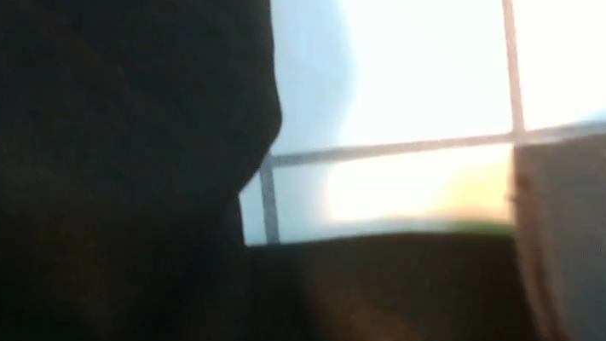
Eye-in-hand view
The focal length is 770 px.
Q: What depth does the camera see the point at column 278, row 316 at, in centimetres? Number only.
A: 12.7
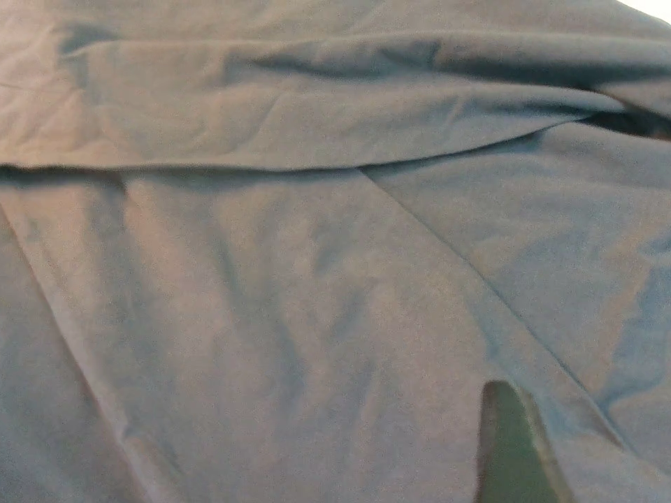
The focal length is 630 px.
Q: What depth does the camera see the point at column 48, row 220 at, in centimetres? Number only.
A: 33.4
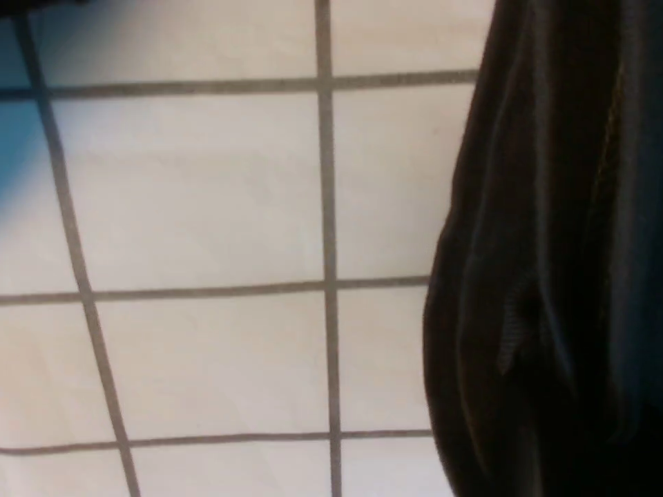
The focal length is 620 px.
Q: What depth does the camera see the point at column 364, row 388 at, in centimetres? Number only.
A: 13.5
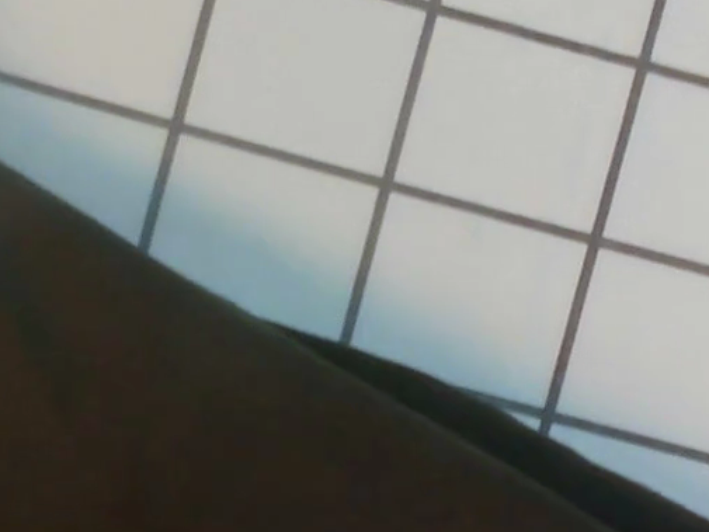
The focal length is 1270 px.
Q: What depth does the camera see the point at column 388, row 89 at, in centimetres? Number only.
A: 27.8
